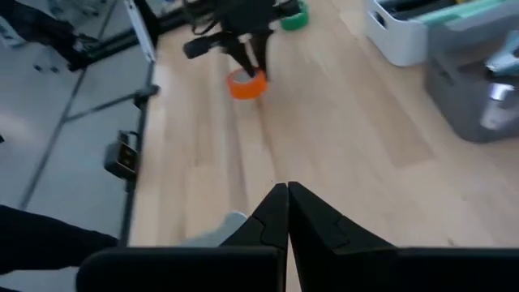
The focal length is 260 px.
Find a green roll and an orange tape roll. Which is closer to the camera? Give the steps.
Green roll: pixel (298, 24), depth ≈ 52.2 cm
Orange tape roll: pixel (247, 88), depth ≈ 40.1 cm
Comparison: 40.1 < 52.2
Closer: orange tape roll
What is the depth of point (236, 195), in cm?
36.3
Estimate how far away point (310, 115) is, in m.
0.398
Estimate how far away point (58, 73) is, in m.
2.968
